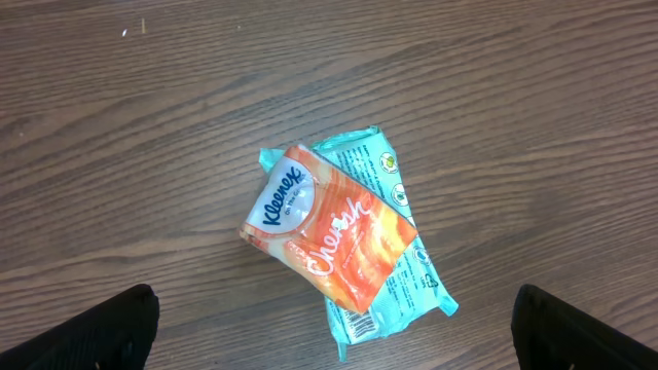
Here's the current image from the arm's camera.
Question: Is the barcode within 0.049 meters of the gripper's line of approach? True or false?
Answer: false

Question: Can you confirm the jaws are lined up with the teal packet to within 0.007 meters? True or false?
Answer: false

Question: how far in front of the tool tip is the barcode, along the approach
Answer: Still 0.063 meters.

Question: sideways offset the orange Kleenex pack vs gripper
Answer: For the orange Kleenex pack: 0.004 meters left.

